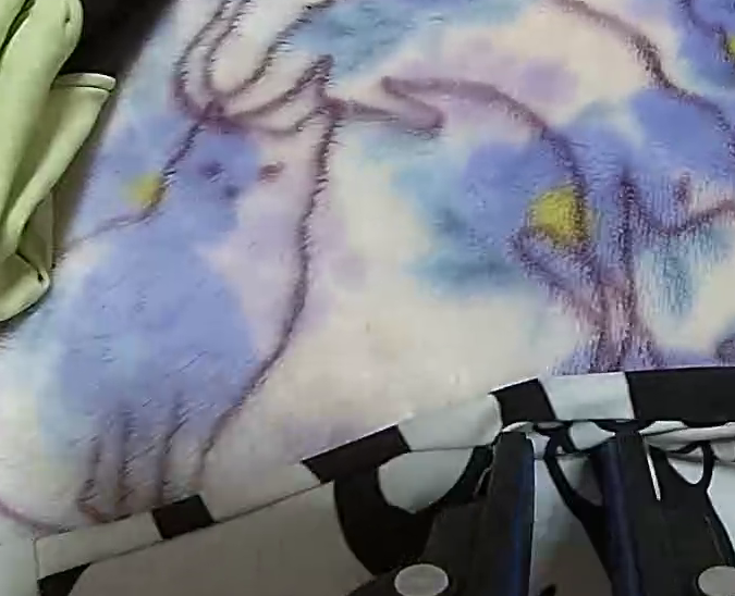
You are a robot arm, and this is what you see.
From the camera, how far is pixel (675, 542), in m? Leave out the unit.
0.079

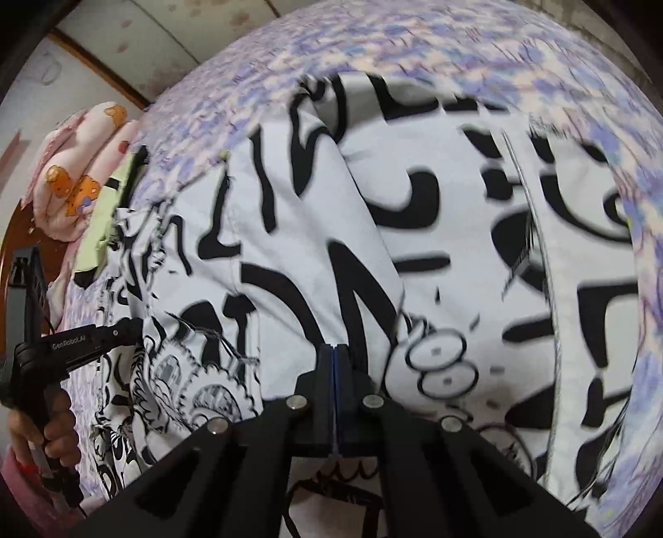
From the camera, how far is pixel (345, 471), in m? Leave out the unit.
0.109

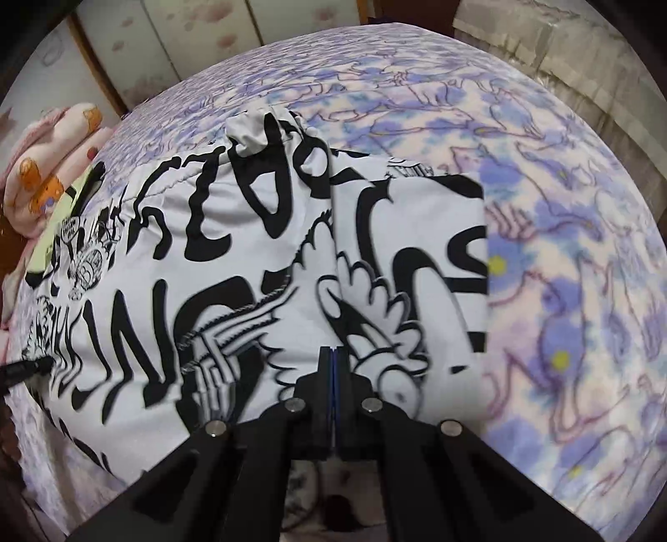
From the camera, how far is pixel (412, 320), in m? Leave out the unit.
0.123

